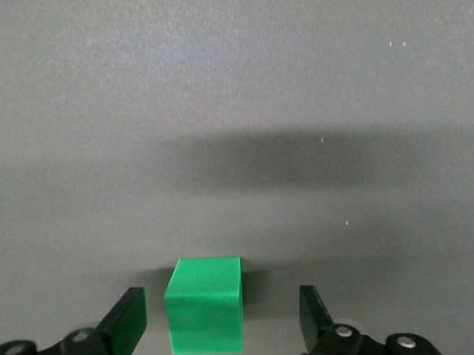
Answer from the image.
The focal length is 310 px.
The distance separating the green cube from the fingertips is 3 cm.
